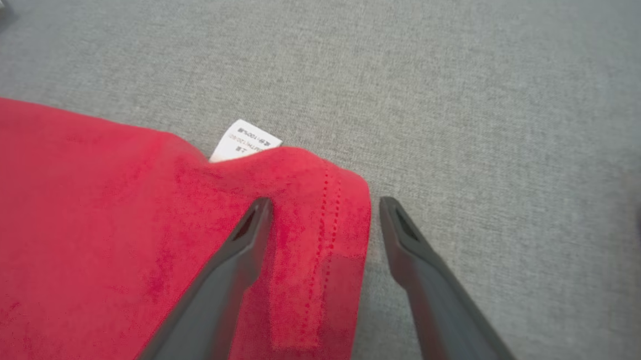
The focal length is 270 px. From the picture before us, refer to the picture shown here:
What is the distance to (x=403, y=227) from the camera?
0.09 m

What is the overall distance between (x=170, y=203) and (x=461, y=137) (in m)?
0.14

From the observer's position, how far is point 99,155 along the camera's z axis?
4.88 inches

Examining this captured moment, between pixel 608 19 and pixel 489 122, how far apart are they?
0.13m

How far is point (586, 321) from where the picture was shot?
10.2 centimetres

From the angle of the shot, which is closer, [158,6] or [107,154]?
[107,154]

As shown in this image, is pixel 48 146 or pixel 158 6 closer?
pixel 48 146

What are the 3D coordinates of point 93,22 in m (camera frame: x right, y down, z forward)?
(-0.147, -0.102, 0.166)

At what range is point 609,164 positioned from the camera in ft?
0.41

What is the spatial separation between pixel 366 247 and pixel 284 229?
3.2 cm

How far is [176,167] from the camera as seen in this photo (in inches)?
4.63

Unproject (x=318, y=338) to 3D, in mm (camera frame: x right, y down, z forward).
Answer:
(-1, 57, 96)

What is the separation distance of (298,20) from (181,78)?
3.02 inches

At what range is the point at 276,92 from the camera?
0.14 meters

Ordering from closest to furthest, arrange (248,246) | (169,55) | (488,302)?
(248,246), (488,302), (169,55)

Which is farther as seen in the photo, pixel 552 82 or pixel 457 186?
pixel 552 82

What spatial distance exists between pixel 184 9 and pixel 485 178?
19.9cm

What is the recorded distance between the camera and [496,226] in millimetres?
115

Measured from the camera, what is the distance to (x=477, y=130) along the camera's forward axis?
13.2 cm

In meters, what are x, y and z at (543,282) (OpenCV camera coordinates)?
(0.089, 0.041, 0.107)

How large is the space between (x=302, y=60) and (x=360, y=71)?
0.107ft

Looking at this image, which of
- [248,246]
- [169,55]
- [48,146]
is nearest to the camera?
[248,246]

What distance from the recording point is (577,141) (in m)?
0.13
